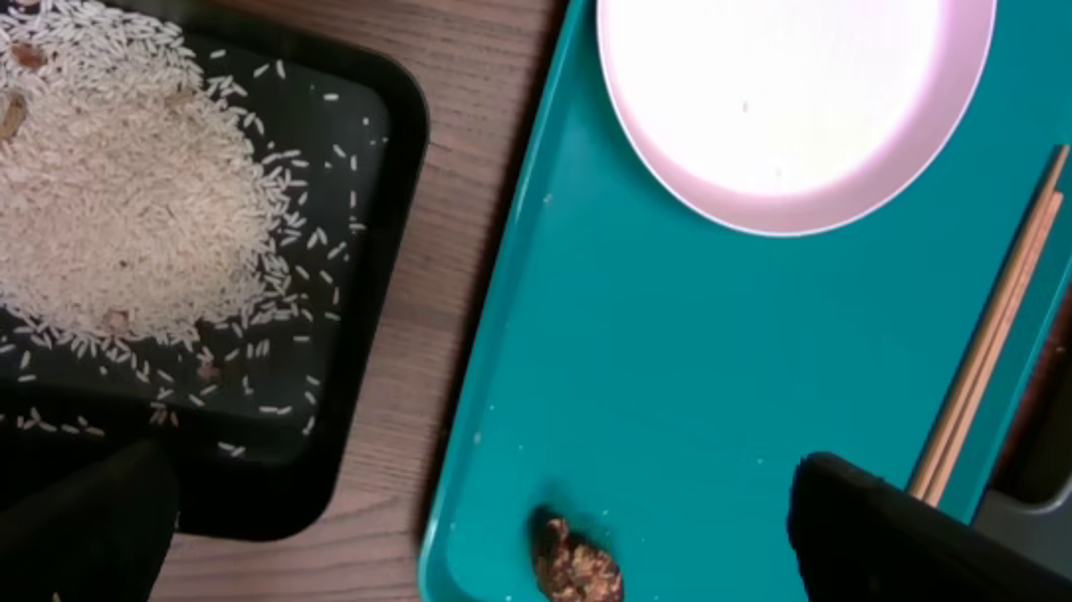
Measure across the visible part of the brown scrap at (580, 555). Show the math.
True size: about 3.8 cm
Opposite edges: (532, 555), (611, 555)
Size in pixels = 611 - 532 = 79 px
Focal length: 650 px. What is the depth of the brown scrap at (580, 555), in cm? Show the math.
Distance = focal length * true size / size in pixels = 650 * 3.8 / 79 = 31.3 cm
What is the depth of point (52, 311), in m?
0.243
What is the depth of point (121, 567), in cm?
8.2
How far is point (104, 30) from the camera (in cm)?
22.8
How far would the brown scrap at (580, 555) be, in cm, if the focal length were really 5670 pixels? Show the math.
Distance = focal length * true size / size in pixels = 5670 * 3.8 / 79 = 272.7 cm
